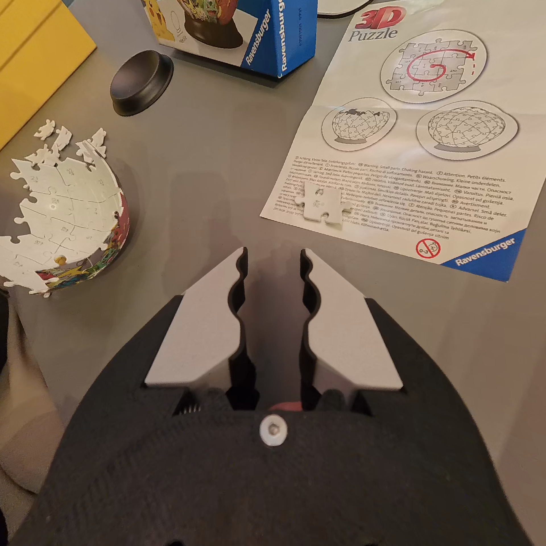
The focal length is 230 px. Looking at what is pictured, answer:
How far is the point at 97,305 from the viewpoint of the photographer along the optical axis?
205mm

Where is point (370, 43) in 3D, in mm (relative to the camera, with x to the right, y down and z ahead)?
(79, -186, 185)

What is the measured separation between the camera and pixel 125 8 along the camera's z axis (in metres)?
0.36

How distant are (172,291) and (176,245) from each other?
4.0 cm

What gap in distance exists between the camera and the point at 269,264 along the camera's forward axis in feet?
0.53

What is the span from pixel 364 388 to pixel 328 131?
18.1 centimetres

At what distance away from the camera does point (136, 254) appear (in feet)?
0.68

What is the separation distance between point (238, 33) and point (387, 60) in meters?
0.12

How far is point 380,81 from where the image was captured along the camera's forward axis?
0.568 feet

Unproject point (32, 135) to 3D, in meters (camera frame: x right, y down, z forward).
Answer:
(-0.355, -0.203, 0.338)

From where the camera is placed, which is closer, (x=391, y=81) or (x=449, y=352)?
(x=449, y=352)

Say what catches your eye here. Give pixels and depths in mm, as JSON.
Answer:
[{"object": "blue puzzle box", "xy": [236, 29], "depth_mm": 186}, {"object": "black round stand", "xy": [142, 82], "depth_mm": 257}, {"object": "partly built puzzle ball", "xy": [68, 212], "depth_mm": 216}, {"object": "instruction leaflet", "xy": [413, 148], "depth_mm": 151}]

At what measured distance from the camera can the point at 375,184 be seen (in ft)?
0.50

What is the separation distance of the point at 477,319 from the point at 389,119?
0.463ft

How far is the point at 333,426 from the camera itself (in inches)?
1.98

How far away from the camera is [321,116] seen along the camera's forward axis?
182 mm

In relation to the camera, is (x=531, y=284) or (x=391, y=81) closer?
(x=531, y=284)

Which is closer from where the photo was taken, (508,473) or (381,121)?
(508,473)
